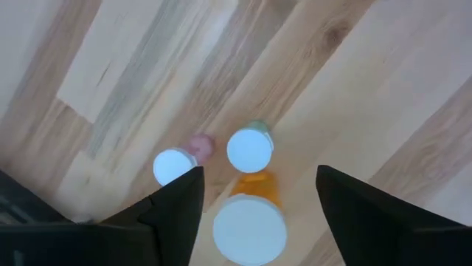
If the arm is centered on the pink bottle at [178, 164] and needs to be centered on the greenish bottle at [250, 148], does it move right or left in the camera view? right
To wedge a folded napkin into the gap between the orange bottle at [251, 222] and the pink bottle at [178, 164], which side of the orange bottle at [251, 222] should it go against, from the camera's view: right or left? left
